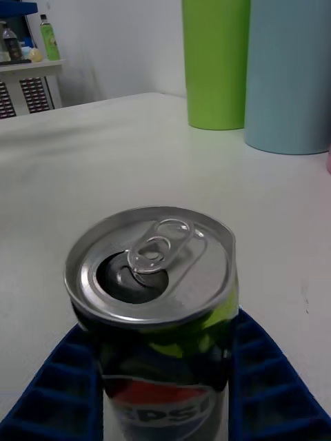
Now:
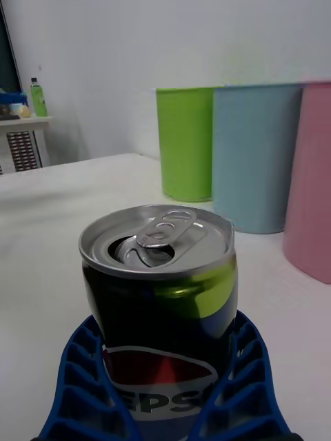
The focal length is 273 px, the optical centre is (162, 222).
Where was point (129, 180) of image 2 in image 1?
[151, 114]
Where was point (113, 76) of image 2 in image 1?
[129, 0]
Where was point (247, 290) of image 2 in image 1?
[292, 204]
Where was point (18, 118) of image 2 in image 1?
[30, 62]
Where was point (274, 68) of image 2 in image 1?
out of view
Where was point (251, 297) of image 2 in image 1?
[297, 210]
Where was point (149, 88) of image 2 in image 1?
[170, 9]
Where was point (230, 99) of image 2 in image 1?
out of view
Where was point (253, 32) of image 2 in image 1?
out of view
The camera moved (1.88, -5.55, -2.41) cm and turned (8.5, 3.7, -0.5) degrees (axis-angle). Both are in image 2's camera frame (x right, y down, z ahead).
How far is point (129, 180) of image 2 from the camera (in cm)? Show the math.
In image 1: (151, 114)
Lens distortion: small
Without the rotation = (151, 114) rotated by (-8.5, -3.7, 0.5) degrees = (135, 158)
Shift in y = 158 - 180 = -22 px
Pixels from centre = 158 - 222 = -64 px
Depth = (focal length * move down - pixels from centre * move ahead) / shift = (273 * (-5.55) - (-64) * (-2.41)) / (-22) = (-1515.15 - 154.24) / (-22) = -1669.39 / (-22) = 75.9 cm
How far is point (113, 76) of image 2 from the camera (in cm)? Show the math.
In image 1: (129, 0)
Lens distortion: too large to triangulate
Depth by eye ≈ 105.0 cm
